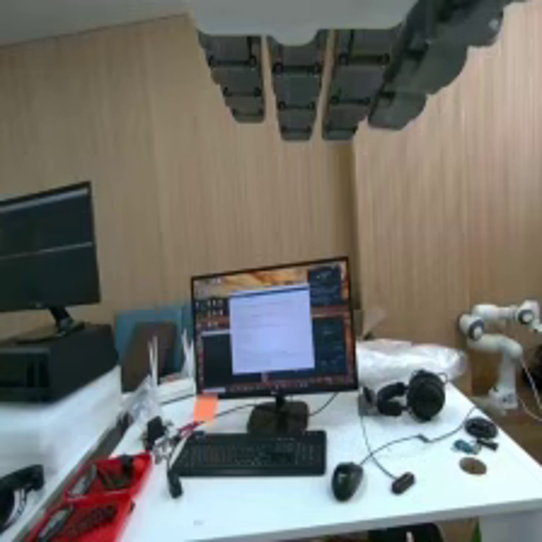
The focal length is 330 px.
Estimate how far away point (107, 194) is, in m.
2.70
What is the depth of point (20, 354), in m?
1.06
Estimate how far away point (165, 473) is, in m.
0.94
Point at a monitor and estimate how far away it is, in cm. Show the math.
Pixel: (281, 332)
Edges: (196, 350), (353, 338)
Size in pixels = √((353 - 196)² + (350 - 338)²) = 157 px
Actual size ≈ 51.8 cm
Distance from the camera = focal length × actual size / size in pixels = 330 × 51.8 / 157 = 108.9 cm
